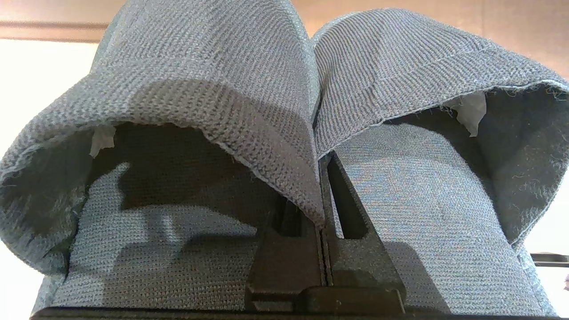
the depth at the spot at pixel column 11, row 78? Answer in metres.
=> Somewhere near 0.644 m.
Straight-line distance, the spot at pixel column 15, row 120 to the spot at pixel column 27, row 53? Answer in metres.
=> 0.153 m
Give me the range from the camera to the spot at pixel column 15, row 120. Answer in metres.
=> The camera is 0.636 m from the spot at pixel column 15, row 120.
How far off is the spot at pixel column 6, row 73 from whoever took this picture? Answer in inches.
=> Roughly 25.4 in from the viewpoint.
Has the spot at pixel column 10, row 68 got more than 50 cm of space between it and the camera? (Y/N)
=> Y.
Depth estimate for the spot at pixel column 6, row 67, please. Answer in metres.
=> Looks like 0.646 m.
